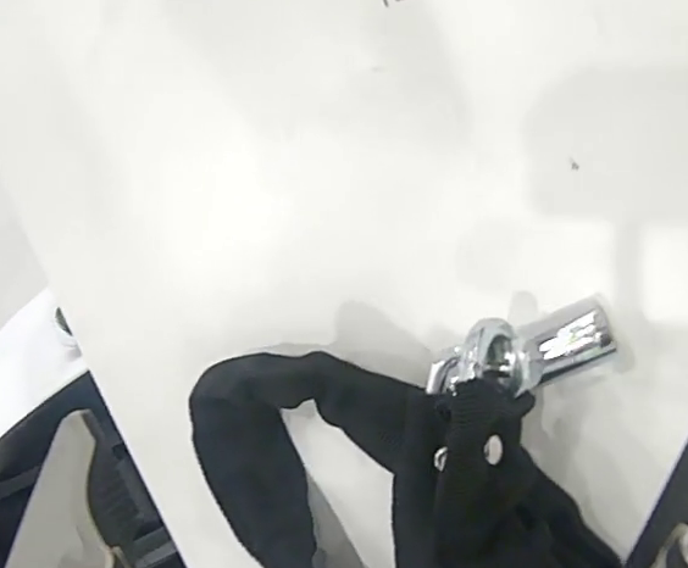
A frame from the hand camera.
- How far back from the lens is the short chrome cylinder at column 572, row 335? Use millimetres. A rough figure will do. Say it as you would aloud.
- One hundred sixty-three millimetres
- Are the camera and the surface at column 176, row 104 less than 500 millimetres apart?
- Yes
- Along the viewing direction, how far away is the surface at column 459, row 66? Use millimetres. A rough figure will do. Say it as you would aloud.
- One hundred seventy-seven millimetres
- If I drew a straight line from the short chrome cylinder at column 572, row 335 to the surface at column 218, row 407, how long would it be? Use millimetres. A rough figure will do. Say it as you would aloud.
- One hundred seventeen millimetres
